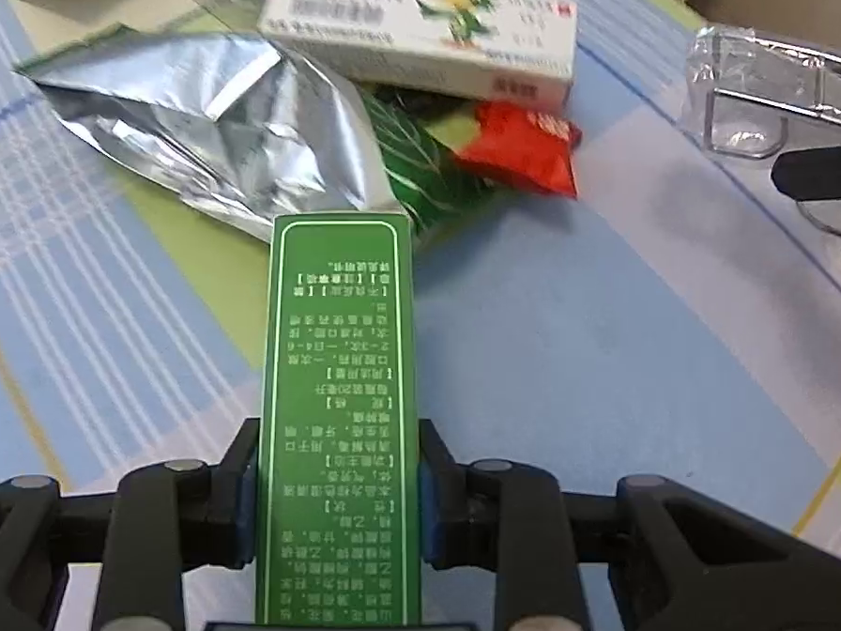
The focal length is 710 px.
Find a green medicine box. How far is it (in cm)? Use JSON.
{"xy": [338, 408], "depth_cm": 13.3}
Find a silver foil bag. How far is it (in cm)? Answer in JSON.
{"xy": [225, 127], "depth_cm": 25.3}
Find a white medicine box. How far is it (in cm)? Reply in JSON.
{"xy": [422, 33], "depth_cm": 26.7}
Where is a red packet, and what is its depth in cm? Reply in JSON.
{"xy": [530, 146], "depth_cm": 26.3}
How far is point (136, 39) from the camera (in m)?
0.27
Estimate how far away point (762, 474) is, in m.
0.23
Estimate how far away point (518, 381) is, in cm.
24.2
